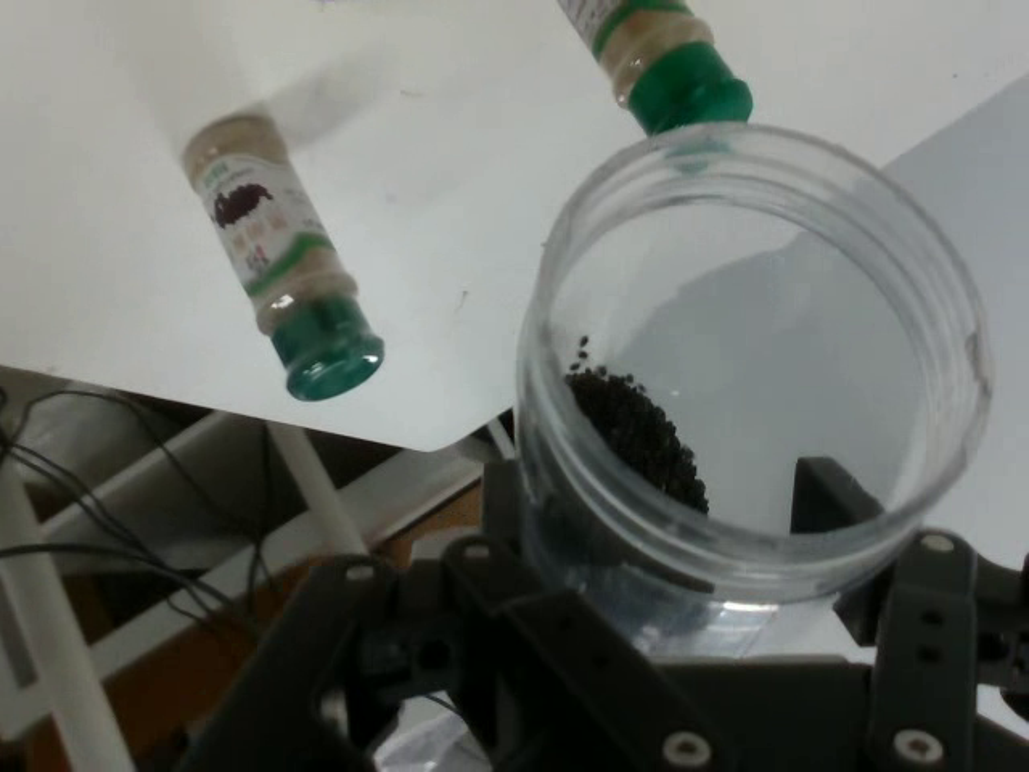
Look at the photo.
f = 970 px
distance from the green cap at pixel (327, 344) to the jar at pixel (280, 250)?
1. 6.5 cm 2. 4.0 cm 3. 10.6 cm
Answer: 2.
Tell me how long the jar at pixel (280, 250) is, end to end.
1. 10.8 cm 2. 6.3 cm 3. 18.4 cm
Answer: 1.
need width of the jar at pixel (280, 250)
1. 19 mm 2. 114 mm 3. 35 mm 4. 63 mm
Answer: 3.
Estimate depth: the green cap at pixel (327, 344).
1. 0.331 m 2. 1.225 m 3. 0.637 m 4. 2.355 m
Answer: 1.
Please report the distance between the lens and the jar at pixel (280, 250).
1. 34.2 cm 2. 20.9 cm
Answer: 1.
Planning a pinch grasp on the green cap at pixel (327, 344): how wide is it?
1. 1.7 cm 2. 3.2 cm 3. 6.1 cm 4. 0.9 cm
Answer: 2.
